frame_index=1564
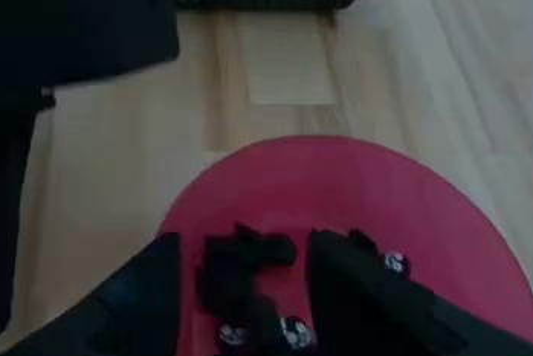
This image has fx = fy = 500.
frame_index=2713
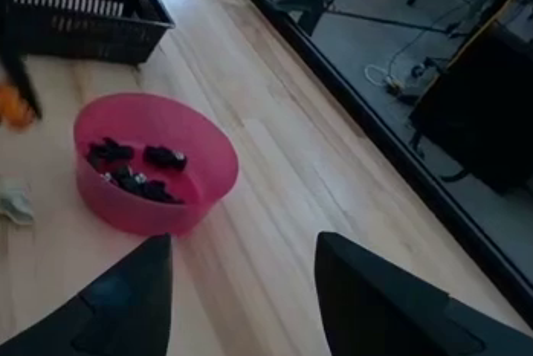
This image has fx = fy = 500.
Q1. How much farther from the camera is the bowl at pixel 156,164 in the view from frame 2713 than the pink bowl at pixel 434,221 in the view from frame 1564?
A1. 219 millimeters.

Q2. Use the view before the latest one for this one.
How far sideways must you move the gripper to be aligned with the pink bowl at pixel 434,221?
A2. Right 74 millimeters.

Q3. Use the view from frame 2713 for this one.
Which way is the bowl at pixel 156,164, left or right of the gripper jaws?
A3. Left.

